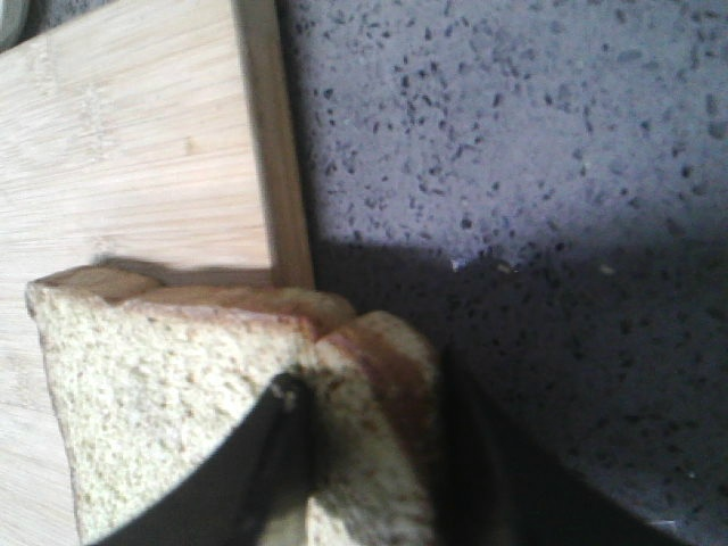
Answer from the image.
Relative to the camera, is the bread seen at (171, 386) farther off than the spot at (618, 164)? Yes.
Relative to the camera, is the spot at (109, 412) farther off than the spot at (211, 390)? Yes.
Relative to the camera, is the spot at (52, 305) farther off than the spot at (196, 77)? Yes.
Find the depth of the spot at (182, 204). 155 millimetres.
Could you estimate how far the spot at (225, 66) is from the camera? 137 millimetres.
